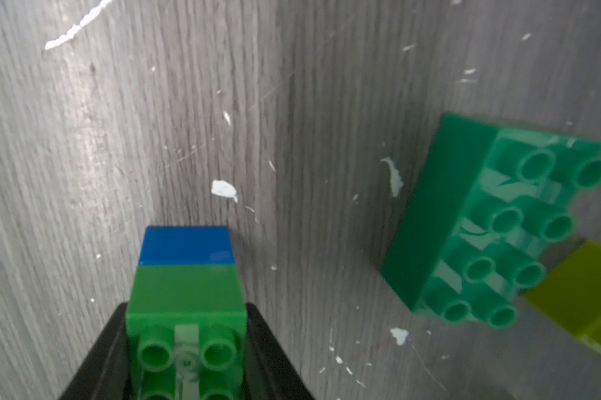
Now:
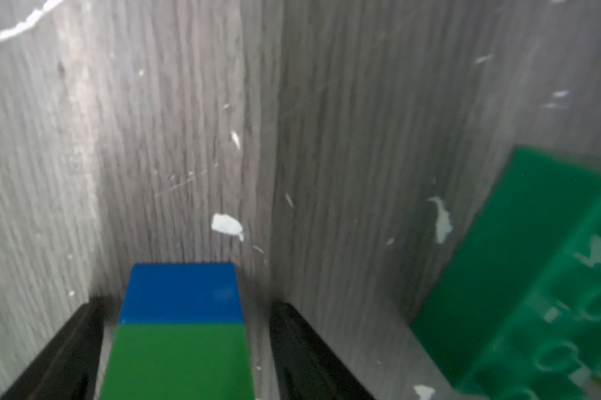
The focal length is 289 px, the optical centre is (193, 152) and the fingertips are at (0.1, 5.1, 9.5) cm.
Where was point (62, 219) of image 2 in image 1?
[91, 190]
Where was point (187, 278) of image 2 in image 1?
[192, 235]
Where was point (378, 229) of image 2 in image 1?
[344, 187]
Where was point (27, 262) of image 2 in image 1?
[62, 230]
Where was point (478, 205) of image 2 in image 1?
[420, 163]
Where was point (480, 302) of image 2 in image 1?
[426, 238]
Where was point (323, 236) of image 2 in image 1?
[301, 195]
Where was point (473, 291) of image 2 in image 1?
[421, 231]
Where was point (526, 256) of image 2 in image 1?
[453, 195]
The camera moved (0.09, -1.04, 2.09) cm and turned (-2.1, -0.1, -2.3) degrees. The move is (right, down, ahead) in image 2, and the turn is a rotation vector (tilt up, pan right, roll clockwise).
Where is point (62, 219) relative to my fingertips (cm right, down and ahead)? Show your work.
In image 1: (91, 190)
Lens distortion: small
With the camera's turn undone = (91, 190) rotated by (2.1, 0.1, 2.3) degrees = (91, 175)
Parallax in y = 175 - 219 = -44 px
Pixels from centre = 175 - 152 = 23 px
Depth = (focal length · move down - pixels from centre · move ahead) / parallax = (289 · (-1.04) - 23 · 2.09) / (-44) = (-300.56 - 48.07) / (-44) = -348.63 / (-44) = 7.9 cm
Right of the camera = (x - centre x) · depth / focal length = (62 - 193) · 7.9 / 289 = -3.6 cm
Down from the camera = (y - centre y) · depth / focal length = (219 - 152) · 7.9 / 289 = 1.8 cm
Offset = (right, down, depth) - fingertips = (-3.6, 1.8, 7.9) - (0.1, 5.1, 9.5) = (-3.7, -3.3, -1.6) cm
Would closing now pinch that exact spot? no
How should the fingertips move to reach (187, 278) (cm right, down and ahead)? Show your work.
In image 1: (192, 235)
Lens distortion: small
With the camera's turn undone = (192, 235) rotated by (2.1, 0.1, 2.3) degrees = (189, 224)
Parallax in y = 224 - 278 = -54 px
Pixels from centre = 224 - 152 = 72 px
Depth = (focal length · move down - pixels from centre · move ahead) / parallax = (289 · (-1.04) - 72 · 2.09) / (-54) = (-300.56 - 150.48) / (-54) = -451.04 / (-54) = 8.4 cm
Right of the camera ≈ -0.2 cm
Down from the camera ≈ 3.4 cm
Offset = (right, down, depth) - fingertips = (-0.2, 3.4, 8.4) - (0.1, 5.1, 9.5) = (-0.3, -1.7, -1.1) cm
Would closing now pinch that exact spot? no
